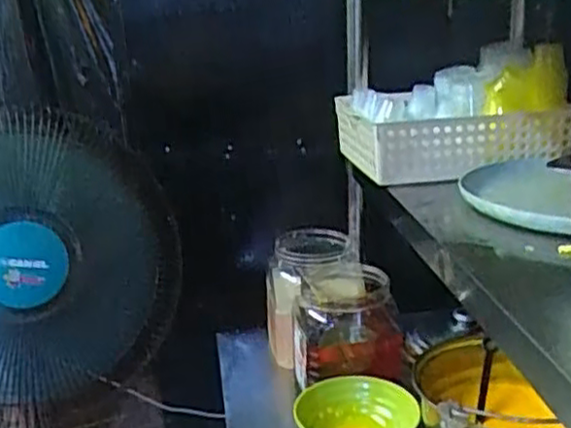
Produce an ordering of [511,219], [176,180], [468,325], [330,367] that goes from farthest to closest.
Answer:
[176,180] > [468,325] > [330,367] > [511,219]

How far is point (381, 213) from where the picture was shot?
972mm

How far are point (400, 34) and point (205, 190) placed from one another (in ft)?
1.49

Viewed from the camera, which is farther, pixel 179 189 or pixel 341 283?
pixel 179 189

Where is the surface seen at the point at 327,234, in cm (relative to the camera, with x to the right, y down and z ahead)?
(6.4, 3.1, 107.5)

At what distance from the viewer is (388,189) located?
88.4cm

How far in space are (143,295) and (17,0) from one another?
2.931 ft

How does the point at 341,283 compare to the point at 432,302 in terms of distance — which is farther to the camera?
the point at 432,302

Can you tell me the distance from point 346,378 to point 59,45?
937 millimetres

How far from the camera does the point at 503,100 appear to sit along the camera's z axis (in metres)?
0.91

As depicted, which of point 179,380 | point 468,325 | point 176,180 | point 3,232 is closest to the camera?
point 3,232

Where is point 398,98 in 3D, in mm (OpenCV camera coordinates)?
(152, -155, 953)

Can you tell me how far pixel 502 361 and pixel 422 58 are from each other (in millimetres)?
452

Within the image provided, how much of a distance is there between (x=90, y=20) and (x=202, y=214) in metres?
0.42

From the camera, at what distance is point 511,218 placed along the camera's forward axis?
70.4 cm

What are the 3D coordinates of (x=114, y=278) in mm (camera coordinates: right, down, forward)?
(-239, 89, 1002)

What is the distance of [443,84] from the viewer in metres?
0.95

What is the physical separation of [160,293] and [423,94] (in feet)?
1.49

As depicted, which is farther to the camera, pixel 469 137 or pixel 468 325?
pixel 468 325

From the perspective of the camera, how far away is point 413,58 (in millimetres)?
1054

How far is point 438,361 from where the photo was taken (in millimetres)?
874

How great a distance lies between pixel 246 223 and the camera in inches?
48.29

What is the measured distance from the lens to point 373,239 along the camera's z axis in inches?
42.28
